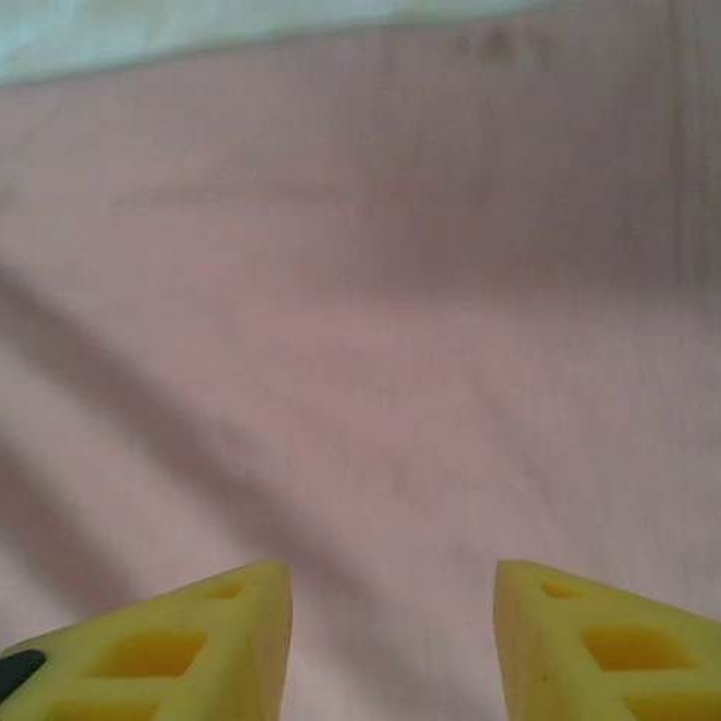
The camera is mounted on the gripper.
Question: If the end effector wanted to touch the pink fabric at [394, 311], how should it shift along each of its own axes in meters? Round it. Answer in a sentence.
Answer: In gripper coordinates, the offset from the fingertips to the pink fabric at [394, 311] is 0.00 m to the right, 0.01 m up and 0.11 m forward.

